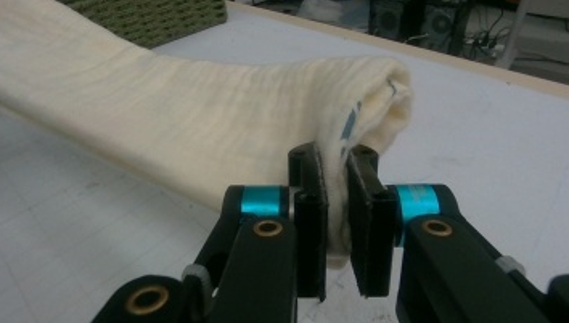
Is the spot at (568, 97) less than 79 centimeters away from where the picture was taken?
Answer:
yes
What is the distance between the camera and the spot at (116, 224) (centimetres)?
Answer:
23.3
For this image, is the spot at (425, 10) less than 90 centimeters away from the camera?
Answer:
no
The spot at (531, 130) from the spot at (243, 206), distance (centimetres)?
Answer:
29.5
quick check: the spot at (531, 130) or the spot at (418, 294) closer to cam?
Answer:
spot at (418, 294)
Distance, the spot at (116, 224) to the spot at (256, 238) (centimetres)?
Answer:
20.0
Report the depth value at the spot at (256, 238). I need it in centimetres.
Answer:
6.5
